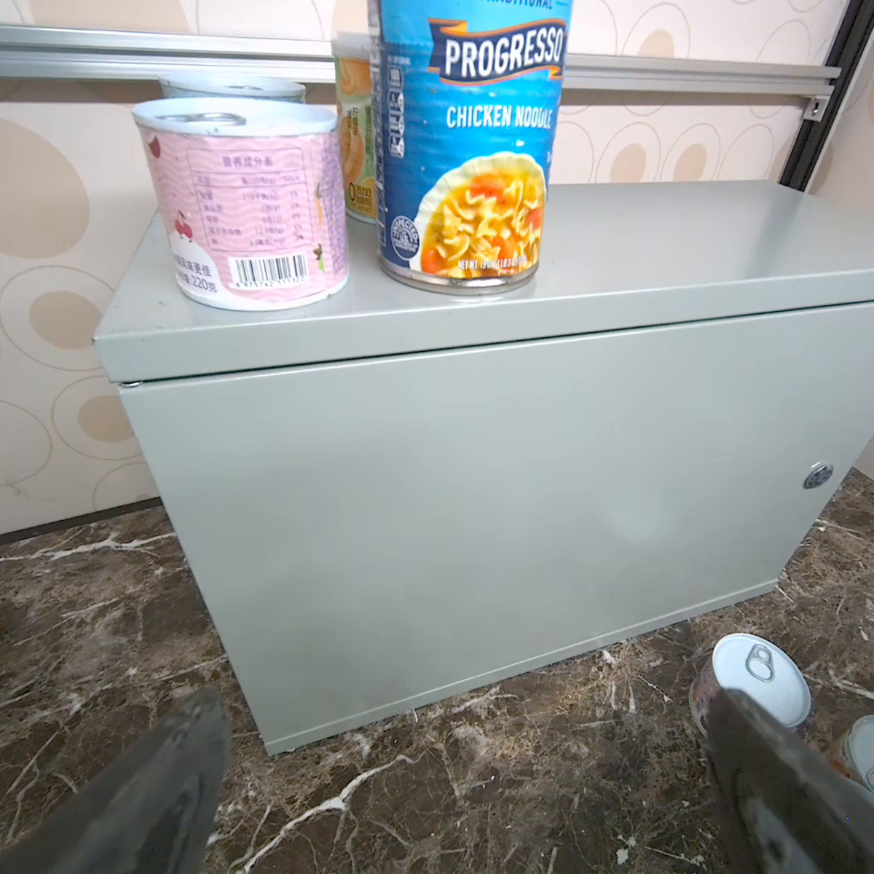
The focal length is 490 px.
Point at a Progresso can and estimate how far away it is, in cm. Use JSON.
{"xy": [467, 77], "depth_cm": 17.8}
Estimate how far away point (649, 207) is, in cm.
37.1
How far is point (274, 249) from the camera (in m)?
0.192
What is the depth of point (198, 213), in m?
0.182
